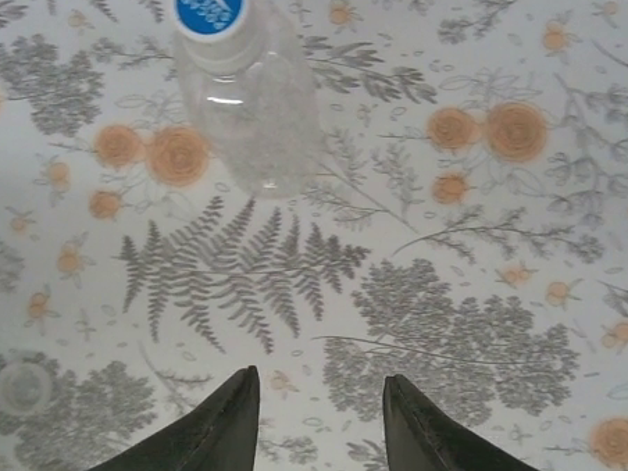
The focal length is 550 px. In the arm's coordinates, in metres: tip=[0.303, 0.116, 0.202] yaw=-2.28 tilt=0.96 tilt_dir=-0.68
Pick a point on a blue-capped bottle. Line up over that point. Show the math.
Blue-capped bottle: pixel (248, 121)
Going straight down, the gripper lands at: (338, 373)
Error right in the image ≈ -0.036 m
Error up in the image ≈ 0.111 m
Image right, in the arm's axes = (cos(yaw), sin(yaw)) = (cos(-2.28), sin(-2.28)) = (-0.651, -0.759)
Image up, in the arm's axes = (-sin(yaw), cos(yaw)) = (0.759, -0.651)
Move = error right × image right + error up × image up = -0.036 × (-0.651, -0.759) + 0.111 × (0.759, -0.651) = (0.108, -0.045) m
New position = tip + move = (0.303, 0.116) + (0.108, -0.045) = (0.411, 0.071) m
Length of the move = √(0.108² + (-0.045)²) = 0.117 m
Lined up already (within 0.02 m)? 0.117 ≥ 0.02, so no
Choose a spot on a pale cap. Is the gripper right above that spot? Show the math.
Pale cap: pixel (25, 385)
Going straight down, the gripper lands at: (338, 373)
Error right in the image ≈ -0.198 m
Error up in the image ≈ -0.009 m
Image right, in the arm's axes = (cos(yaw), sin(yaw)) = (cos(-2.28), sin(-2.28)) = (-0.651, -0.759)
Image up, in the arm's axes = (-sin(yaw), cos(yaw)) = (0.759, -0.651)
Move = error right × image right + error up × image up = -0.198 × (-0.651, -0.759) + (-0.009) × (0.759, -0.651) = (0.122, 0.156) m
New position = tip + move = (0.303, 0.116) + (0.122, 0.156) = (0.425, 0.272) m
Length of the move = √(0.122² + 0.156²) = 0.198 m
Lined up (within 0.02 m)? 0.198 ≥ 0.02, so no
